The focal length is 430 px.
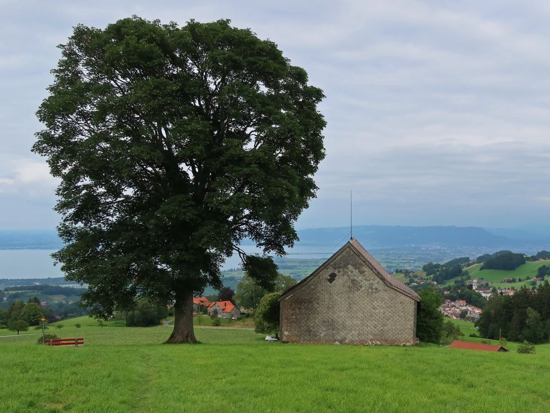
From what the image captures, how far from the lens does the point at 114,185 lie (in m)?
21.2

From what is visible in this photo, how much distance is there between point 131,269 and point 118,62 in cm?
967

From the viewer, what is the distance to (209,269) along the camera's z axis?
22219 mm

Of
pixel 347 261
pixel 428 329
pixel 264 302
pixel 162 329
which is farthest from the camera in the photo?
pixel 162 329

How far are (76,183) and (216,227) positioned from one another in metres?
7.49

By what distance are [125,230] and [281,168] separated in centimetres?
839

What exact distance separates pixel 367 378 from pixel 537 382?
4756 mm

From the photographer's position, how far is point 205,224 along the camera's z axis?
19922mm

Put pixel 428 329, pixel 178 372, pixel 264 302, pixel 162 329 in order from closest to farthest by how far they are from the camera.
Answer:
pixel 178 372, pixel 428 329, pixel 264 302, pixel 162 329

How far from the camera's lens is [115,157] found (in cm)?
1942

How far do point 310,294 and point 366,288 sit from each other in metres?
3.10

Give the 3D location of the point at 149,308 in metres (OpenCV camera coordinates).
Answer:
(-22.68, 18.31, 76.75)

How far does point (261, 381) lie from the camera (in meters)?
11.4

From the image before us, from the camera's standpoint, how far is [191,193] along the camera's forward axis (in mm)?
22016

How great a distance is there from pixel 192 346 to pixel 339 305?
334 inches

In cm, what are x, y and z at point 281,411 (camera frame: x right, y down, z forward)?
(14, 424, 883)

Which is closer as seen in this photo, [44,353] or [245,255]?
[44,353]

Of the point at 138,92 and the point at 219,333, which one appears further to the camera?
the point at 219,333

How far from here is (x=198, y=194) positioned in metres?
22.4

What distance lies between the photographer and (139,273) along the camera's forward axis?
20312 mm

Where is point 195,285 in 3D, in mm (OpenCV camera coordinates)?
(-4023, 3995, 21531)

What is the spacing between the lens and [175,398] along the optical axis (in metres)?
9.69
